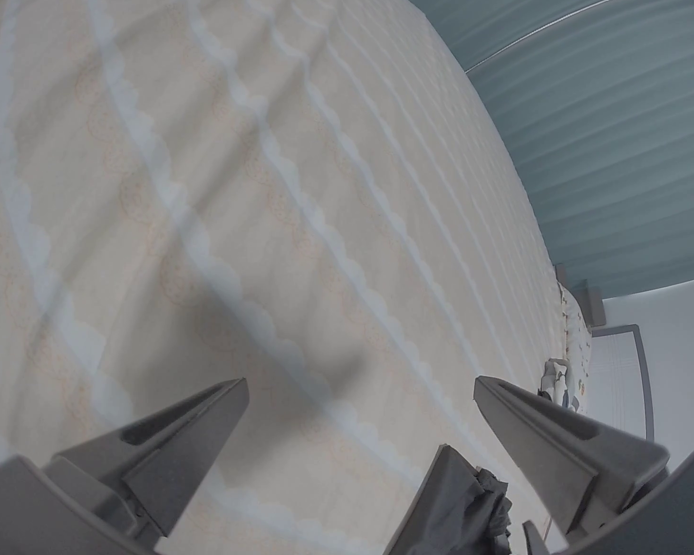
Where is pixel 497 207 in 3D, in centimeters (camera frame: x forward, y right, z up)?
(48.4, 33.9, 15.4)

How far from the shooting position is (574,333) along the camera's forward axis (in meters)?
0.88

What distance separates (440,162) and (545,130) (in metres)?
1.23

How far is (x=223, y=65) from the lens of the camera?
0.13 meters

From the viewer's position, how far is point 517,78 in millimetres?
837

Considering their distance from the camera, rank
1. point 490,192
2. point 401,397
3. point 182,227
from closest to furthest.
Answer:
point 182,227 < point 401,397 < point 490,192

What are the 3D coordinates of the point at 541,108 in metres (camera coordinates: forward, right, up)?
(0.866, 0.989, 0.855)

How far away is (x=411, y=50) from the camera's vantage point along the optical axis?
38.8 centimetres

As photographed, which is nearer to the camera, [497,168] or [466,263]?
[466,263]

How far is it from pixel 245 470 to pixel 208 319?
8.3 cm

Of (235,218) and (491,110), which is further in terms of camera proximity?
(491,110)

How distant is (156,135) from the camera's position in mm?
102

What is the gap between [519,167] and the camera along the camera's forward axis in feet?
3.69

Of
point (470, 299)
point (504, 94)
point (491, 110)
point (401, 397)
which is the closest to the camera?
point (401, 397)

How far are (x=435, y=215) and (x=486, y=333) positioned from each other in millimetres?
184

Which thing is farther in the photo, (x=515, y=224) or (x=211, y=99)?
(x=515, y=224)

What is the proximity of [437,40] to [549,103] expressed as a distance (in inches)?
28.47

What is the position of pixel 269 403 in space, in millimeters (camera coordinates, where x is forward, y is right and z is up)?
(125, -43, -69)

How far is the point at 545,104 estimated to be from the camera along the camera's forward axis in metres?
0.84

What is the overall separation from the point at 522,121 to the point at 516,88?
180 mm

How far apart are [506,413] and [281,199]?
0.16 meters

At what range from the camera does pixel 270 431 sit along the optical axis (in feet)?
0.40

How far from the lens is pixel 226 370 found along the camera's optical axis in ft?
0.38
